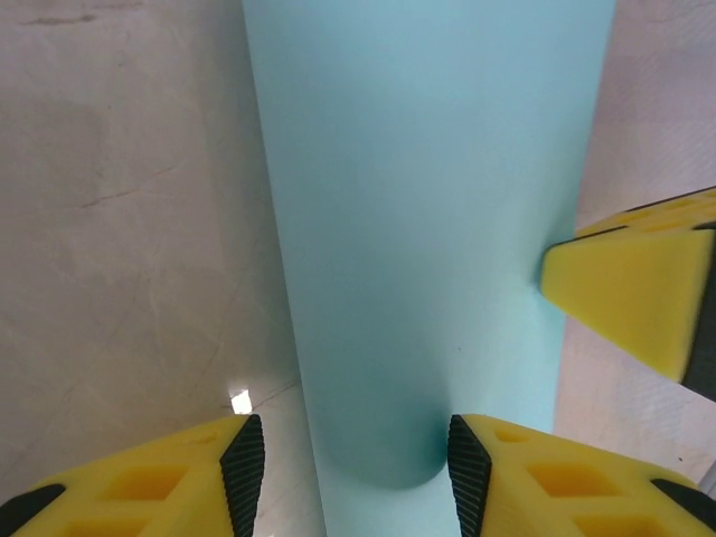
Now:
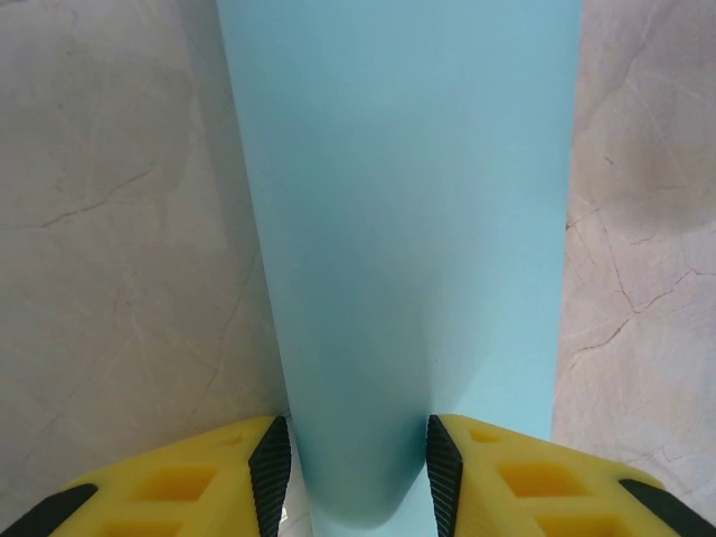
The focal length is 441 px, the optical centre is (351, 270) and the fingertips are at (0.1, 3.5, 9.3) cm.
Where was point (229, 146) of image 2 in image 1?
[240, 150]
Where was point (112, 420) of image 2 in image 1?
[124, 389]
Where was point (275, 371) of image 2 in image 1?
[267, 352]
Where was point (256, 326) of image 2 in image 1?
[253, 308]
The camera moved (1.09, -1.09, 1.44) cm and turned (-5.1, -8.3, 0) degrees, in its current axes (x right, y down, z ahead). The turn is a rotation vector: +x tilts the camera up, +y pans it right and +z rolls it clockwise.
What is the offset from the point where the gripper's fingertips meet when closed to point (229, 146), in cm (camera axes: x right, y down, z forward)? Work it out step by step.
In image 1: (240, 150)
Lens distortion: small
Without the rotation = (240, 150) rotated by (5.1, 8.3, 0) degrees = (304, 110)
Parallax in x = 304 - 229 = 75 px
Pixels from centre = 304 - 351 = -47 px
Depth = (focal length * move right - pixels from centre * move ahead) / parallax = (441 * 1.09 - (-47) * 1.44) / 75 = (480.69 - (-67.68)) / 75 = 548.37 / 75 = 7.3 cm
Right of the camera = (x - centre x) * depth / focal length = (229 - 351) * 7.3 / 441 = -2.0 cm
Down from the camera = (y - centre y) * depth / focal length = (146 - 270) * 7.3 / 441 = -2.1 cm
From the fingertips = (right, down, depth) - fingertips = (-2.0, -2.1, 7.3) - (0.1, 3.5, 9.3) = (-2.1, -5.6, -2.0) cm
Between the fingers? no
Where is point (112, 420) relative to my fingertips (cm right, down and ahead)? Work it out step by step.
In image 1: (124, 389)
Lens distortion: small
Without the rotation = (124, 389) rotated by (5.1, 8.3, 0) degrees = (203, 342)
Parallax in x = 203 - 112 = 91 px
Pixels from centre = 203 - 351 = -148 px
Depth = (focal length * move right - pixels from centre * move ahead) / parallax = (441 * 1.09 - (-148) * 1.44) / 91 = (480.69 - (-213.12)) / 91 = 693.81 / 91 = 7.6 cm
Right of the camera = (x - centre x) * depth / focal length = (112 - 351) * 7.6 / 441 = -4.1 cm
Down from the camera = (y - centre y) * depth / focal length = (420 - 270) * 7.6 / 441 = 2.6 cm
From the fingertips = (right, down, depth) - fingertips = (-4.1, 2.6, 7.6) - (0.1, 3.5, 9.3) = (-4.2, -0.9, -1.7) cm
Between the fingers? maybe
